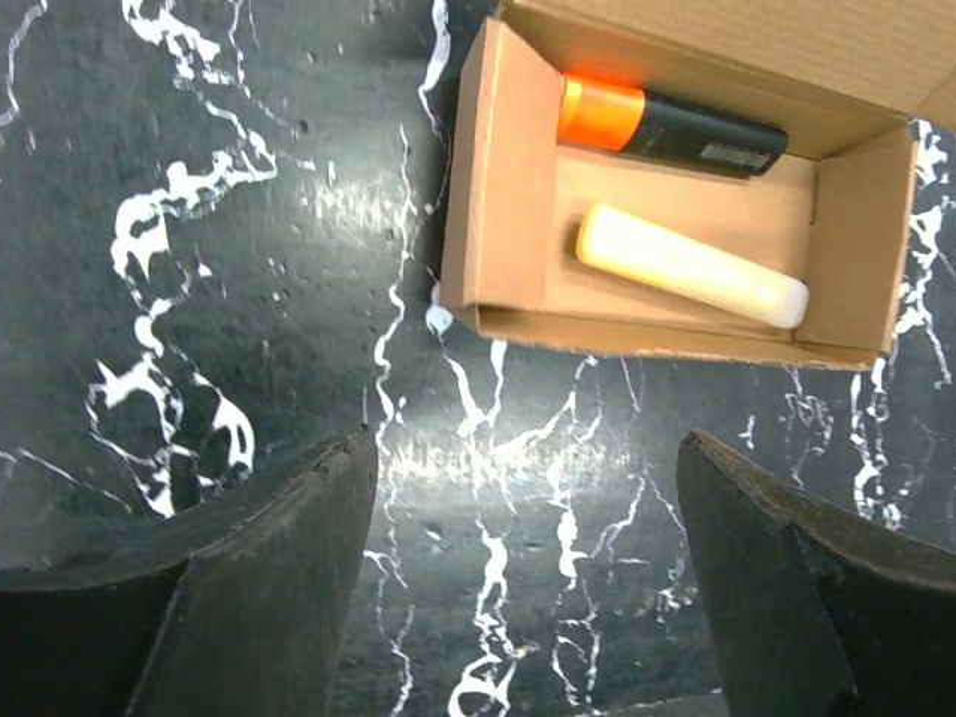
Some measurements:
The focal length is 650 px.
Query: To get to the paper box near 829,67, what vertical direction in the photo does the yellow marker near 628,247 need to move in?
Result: Up.
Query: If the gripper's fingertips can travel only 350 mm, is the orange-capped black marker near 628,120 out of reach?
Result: No.
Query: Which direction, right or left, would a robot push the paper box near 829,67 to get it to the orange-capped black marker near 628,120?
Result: Left.
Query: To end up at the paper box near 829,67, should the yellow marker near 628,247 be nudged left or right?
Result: Right.
